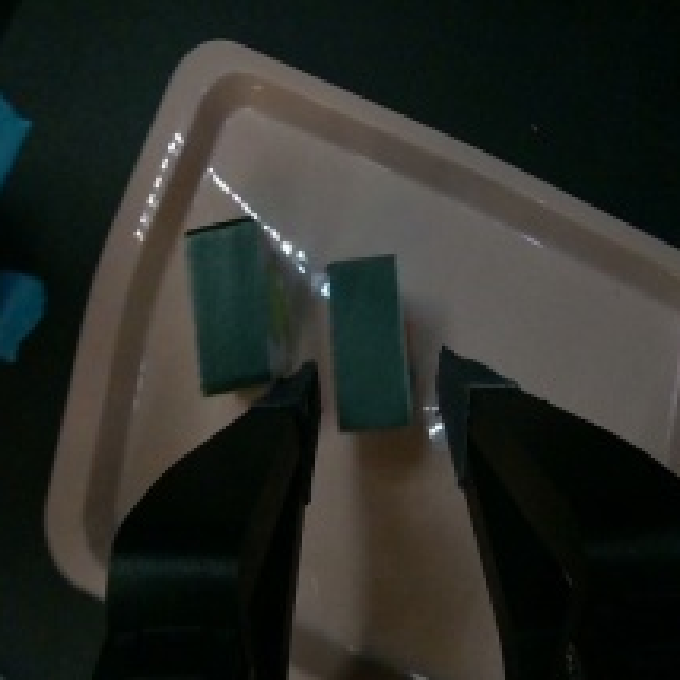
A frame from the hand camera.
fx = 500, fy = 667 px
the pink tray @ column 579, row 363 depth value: 19.0 centimeters
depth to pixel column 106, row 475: 18.2 centimeters
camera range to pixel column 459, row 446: 12.9 centimeters
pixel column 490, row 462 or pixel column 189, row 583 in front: Pixel column 189, row 583
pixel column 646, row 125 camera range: 20.0 centimeters
